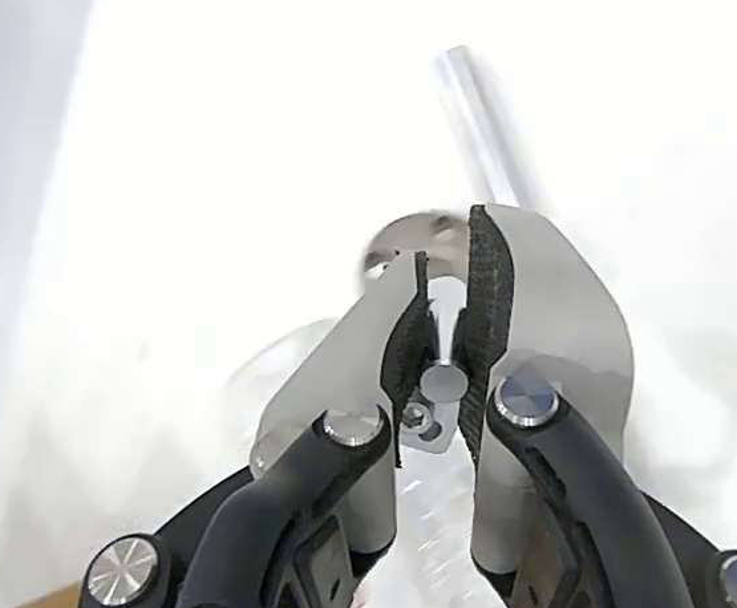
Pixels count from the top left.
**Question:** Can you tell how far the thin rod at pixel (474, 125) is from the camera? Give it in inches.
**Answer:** 9 inches

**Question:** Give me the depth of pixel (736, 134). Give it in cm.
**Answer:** 18 centimetres

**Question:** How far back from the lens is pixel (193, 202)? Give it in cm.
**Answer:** 36 centimetres

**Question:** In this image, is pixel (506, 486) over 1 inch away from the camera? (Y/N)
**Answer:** Y

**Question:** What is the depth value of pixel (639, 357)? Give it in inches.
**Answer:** 8 inches

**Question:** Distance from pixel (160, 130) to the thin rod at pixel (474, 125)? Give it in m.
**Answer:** 0.22 metres

